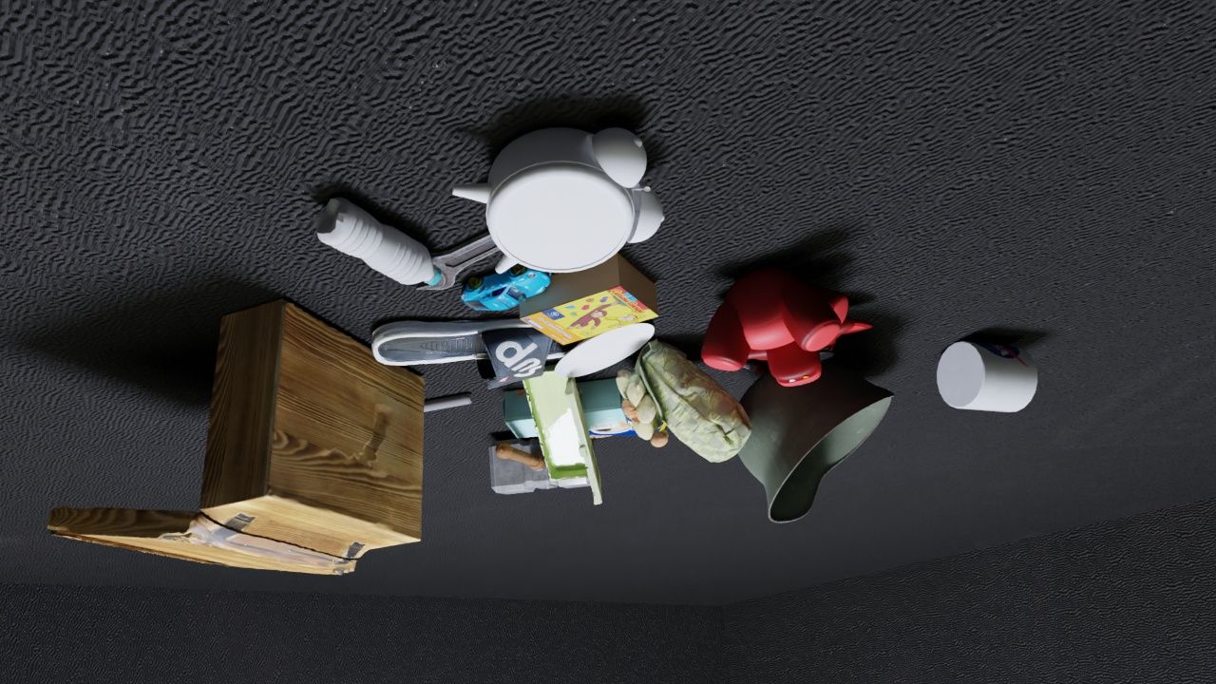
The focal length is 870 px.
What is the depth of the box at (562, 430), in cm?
119.0
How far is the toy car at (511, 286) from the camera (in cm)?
94.1
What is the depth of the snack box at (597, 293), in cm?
96.8
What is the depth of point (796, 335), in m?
0.94
